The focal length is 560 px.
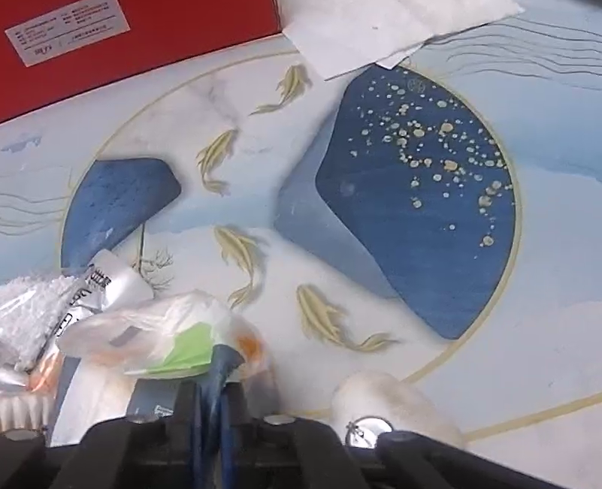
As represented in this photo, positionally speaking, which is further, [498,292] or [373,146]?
[373,146]

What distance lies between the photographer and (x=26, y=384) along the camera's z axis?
0.23 meters

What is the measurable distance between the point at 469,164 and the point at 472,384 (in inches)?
4.74

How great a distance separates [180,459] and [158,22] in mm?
325

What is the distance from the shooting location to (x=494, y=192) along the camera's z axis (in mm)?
270

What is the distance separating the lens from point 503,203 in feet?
0.87

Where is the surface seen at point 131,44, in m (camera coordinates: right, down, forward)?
(-0.113, -0.139, 0.356)

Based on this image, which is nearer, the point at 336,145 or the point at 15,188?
the point at 336,145

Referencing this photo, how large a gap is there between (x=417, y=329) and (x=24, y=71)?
31.2 centimetres

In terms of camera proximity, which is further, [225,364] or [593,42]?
[593,42]

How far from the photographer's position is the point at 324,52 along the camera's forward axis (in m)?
0.36

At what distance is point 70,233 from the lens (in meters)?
0.30

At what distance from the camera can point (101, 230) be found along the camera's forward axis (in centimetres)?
29.4

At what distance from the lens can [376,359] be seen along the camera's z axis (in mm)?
228

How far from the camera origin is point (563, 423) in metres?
0.20

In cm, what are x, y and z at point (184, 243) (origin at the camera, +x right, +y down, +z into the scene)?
(-5.9, 0.0, 28.0)

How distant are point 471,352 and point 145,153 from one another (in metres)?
0.22
